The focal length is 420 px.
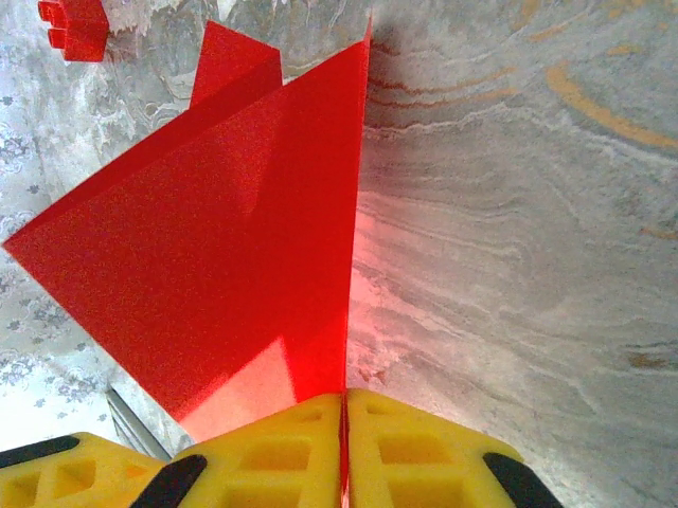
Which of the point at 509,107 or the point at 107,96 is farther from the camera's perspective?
the point at 107,96

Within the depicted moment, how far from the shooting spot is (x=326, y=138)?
0.307ft

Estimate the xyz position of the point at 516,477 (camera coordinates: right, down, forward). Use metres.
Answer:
(0.025, 0.031, 0.057)

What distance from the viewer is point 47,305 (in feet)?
1.850

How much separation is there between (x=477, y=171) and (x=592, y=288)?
0.030m

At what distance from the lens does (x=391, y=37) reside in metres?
0.089

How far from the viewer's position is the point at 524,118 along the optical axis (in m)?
0.073

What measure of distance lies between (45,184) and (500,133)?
652mm

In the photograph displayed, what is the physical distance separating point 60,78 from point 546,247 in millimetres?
389

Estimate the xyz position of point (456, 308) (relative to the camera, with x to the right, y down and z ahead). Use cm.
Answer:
(2.6, 1.2, 9.4)

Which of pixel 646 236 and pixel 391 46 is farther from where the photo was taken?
pixel 391 46

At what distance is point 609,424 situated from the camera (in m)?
0.075

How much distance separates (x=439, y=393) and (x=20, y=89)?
62.2 cm

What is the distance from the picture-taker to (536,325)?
81 millimetres

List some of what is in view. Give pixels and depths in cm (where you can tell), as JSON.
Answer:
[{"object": "pointed wedge", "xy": [233, 264]}, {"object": "grey marbled bench", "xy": [509, 211], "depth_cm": 7.9}]

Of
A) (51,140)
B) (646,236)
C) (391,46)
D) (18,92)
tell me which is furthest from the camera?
(18,92)

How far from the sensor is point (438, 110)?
0.279ft

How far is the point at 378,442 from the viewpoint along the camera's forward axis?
0.070 meters
